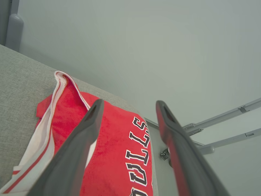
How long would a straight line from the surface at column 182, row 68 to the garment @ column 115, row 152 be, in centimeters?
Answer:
That's roughly 45.0 centimeters.
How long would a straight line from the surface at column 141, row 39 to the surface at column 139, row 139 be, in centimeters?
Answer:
That's roughly 33.2 centimeters.
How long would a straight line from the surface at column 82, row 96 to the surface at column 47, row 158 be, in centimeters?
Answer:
That's roughly 9.5 centimeters.
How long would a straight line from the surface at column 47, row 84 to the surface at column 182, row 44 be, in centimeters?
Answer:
That's roughly 42.2 centimeters.
